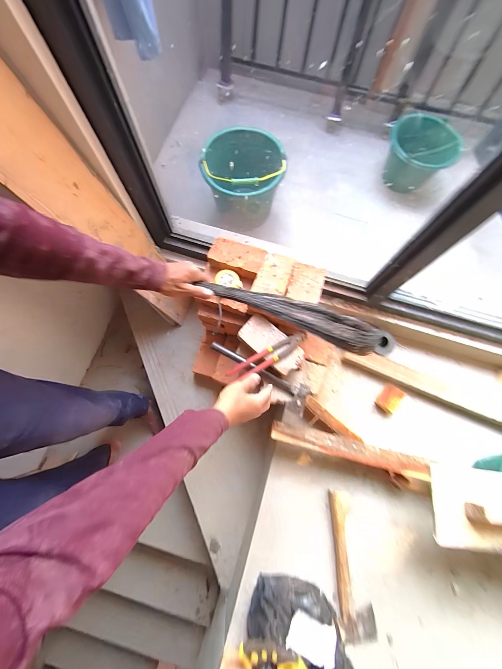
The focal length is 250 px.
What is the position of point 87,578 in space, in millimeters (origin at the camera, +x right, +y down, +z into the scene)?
(-151, 226, 236)

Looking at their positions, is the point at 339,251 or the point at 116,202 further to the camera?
the point at 339,251

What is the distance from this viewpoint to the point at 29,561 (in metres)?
0.222

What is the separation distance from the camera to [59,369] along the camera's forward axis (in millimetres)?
945

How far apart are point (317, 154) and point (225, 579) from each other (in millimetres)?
1642

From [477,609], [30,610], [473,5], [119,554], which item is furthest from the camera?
[473,5]

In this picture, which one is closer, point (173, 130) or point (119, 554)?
point (119, 554)

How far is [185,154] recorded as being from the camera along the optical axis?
111.6 centimetres

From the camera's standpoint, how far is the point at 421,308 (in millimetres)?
745

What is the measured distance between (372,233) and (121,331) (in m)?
1.162

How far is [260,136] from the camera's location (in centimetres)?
86.1

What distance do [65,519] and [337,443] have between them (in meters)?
0.602

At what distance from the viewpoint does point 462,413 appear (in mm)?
754

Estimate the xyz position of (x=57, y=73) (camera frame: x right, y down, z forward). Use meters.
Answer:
(-0.298, -0.403, 0.393)

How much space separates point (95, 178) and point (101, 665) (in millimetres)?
2026

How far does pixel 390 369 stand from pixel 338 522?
0.449 meters

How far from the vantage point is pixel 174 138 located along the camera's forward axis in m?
1.096

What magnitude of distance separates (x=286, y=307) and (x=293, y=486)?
54.6cm

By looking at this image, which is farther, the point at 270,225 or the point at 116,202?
the point at 270,225

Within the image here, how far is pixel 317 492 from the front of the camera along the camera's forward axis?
0.712m

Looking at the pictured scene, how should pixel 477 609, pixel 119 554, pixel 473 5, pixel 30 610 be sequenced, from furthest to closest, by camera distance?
pixel 473 5, pixel 477 609, pixel 119 554, pixel 30 610

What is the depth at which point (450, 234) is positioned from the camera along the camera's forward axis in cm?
48.2

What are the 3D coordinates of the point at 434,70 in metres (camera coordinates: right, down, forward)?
(0.747, -1.078, 1.038)
